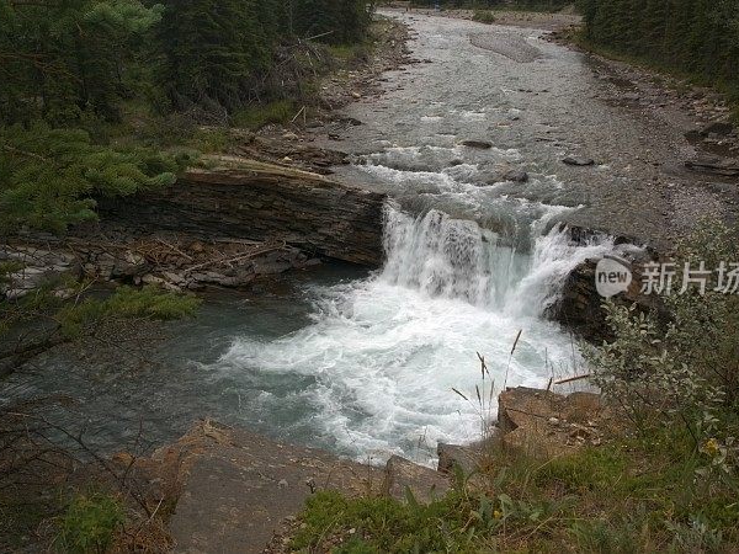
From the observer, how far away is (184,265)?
1670 cm

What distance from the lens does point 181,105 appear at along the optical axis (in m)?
23.2

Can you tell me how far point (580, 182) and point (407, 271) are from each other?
5861 mm

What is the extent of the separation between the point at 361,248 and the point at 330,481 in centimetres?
1133

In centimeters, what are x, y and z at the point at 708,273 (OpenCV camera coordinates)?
(314, -3, 610)

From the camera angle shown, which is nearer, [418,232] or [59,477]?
[59,477]

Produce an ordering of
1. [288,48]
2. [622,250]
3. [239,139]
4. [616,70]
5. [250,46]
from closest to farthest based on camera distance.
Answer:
[622,250]
[239,139]
[250,46]
[288,48]
[616,70]

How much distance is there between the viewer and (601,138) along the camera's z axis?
2277cm

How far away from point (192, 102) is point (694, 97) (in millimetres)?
20788

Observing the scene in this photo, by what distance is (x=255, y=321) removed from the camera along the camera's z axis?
14.7m

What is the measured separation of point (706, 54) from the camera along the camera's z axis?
1177 inches

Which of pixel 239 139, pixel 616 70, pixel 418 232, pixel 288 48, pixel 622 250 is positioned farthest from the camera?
pixel 616 70

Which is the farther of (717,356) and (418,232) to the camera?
(418,232)

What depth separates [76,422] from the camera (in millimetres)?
10944

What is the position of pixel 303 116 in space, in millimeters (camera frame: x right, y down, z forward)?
(-2546, -6217, 25604)

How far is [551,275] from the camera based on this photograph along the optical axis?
47.7ft

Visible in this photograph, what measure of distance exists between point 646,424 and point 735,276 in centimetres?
162

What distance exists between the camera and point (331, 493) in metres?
5.31

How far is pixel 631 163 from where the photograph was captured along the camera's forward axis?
66.5 feet

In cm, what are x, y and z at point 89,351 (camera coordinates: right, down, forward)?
(-529, 141, 1254)

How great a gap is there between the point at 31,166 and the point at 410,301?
12.0 metres

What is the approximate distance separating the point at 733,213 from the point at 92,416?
15.3 m
